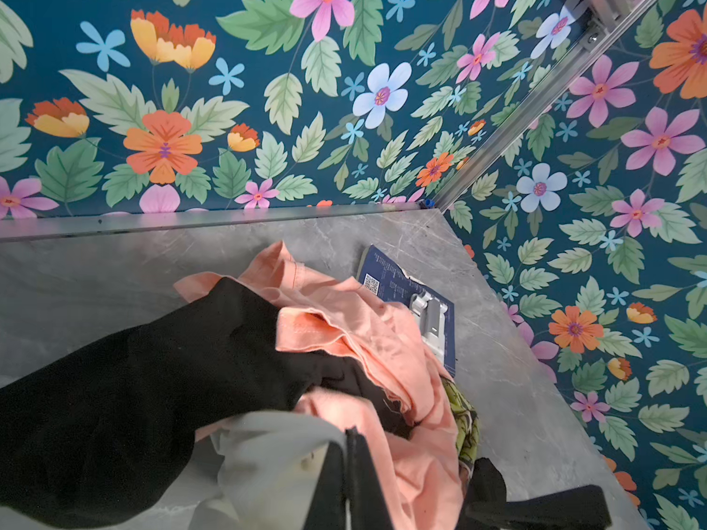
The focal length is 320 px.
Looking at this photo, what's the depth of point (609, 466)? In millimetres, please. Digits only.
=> 605
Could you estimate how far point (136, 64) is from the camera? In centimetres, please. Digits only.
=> 26
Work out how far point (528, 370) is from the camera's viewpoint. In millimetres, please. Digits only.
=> 575
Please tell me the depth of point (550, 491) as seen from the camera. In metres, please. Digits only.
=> 0.45
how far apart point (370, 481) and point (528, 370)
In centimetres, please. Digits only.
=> 61
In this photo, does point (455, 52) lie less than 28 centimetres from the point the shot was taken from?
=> no
